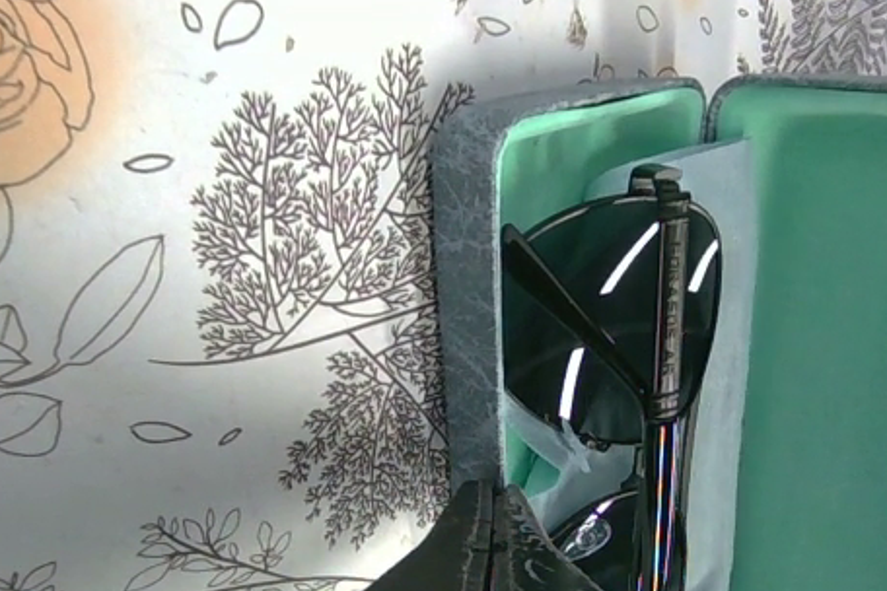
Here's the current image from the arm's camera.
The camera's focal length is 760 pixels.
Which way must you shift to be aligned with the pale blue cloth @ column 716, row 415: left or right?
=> right
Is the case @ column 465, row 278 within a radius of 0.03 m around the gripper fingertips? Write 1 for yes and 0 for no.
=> 0
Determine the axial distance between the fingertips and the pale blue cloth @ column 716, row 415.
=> about 35 mm
